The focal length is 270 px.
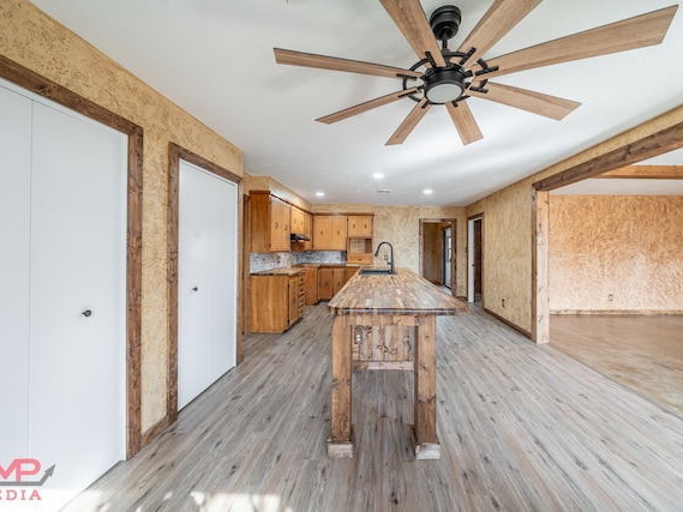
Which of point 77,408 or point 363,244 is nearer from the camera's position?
point 77,408

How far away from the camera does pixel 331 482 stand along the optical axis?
1.56 meters

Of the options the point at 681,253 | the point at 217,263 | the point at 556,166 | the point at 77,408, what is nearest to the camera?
the point at 77,408

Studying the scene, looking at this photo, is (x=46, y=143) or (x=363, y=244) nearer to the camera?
(x=46, y=143)

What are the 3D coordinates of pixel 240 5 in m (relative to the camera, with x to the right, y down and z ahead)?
(-0.47, -1.18, 1.30)

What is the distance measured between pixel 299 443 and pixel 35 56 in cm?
260

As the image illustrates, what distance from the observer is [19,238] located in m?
1.29

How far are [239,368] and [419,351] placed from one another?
88.6 inches

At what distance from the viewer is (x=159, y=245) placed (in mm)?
2070

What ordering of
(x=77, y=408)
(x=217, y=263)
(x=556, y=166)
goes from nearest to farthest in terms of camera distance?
(x=77, y=408), (x=217, y=263), (x=556, y=166)

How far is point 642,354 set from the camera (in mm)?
3317

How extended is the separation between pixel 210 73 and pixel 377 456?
8.96 ft

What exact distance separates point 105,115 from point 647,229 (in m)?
8.76

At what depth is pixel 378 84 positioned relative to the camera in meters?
1.87

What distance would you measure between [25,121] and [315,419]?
245 cm

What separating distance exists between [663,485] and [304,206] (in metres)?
6.11

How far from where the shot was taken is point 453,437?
190cm

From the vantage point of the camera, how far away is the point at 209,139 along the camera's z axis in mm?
2672

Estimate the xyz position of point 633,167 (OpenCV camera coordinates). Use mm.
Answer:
(3936, -1197, 3533)

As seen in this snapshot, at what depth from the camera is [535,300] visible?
12.7 feet

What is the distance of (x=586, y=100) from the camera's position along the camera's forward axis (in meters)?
2.01

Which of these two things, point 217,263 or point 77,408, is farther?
point 217,263

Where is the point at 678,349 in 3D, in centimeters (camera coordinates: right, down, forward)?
(447, 124, 345)
